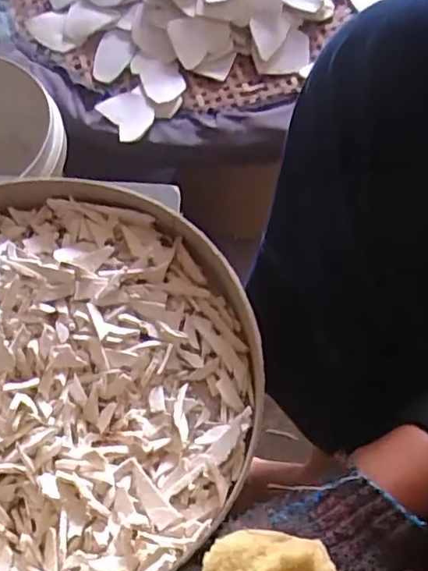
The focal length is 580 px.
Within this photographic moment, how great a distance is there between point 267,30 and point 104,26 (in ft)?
0.816

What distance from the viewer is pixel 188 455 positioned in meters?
0.381

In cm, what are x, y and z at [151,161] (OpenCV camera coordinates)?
(-9.3, -17.8, 86.0)

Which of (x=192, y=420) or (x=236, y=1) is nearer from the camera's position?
(x=192, y=420)

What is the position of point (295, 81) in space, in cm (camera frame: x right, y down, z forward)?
(11.2, -28.6, 86.9)

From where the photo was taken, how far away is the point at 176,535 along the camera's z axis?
0.345 meters

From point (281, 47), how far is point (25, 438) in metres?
0.689

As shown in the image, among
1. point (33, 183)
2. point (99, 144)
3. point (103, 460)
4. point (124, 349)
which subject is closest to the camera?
point (103, 460)

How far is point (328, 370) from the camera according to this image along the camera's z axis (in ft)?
1.385

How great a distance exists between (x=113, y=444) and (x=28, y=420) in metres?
0.058

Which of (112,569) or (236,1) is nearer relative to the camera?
(112,569)

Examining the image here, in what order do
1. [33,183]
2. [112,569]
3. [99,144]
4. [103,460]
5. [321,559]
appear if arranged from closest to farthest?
1. [321,559]
2. [112,569]
3. [103,460]
4. [33,183]
5. [99,144]

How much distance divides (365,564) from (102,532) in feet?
0.495

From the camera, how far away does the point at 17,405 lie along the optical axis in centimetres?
36.3

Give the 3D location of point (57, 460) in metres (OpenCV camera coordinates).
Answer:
(-0.101, 0.113, 0.362)

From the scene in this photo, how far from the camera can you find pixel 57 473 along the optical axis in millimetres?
355

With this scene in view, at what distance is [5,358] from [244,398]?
0.163m

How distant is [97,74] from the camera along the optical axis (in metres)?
0.881

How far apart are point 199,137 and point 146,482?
1.889 ft

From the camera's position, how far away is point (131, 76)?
2.871ft

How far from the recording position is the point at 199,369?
1.321ft

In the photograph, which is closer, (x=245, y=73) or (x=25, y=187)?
(x=25, y=187)

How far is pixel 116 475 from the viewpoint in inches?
13.82
